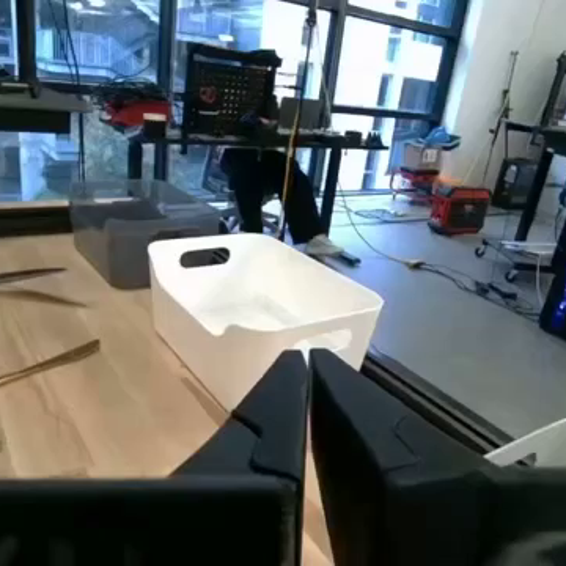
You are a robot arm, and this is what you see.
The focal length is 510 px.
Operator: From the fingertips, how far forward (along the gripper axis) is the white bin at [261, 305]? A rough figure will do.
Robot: ~40 centimetres
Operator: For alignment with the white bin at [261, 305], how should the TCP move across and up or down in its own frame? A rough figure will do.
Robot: left: 1 centimetre, then down: 16 centimetres
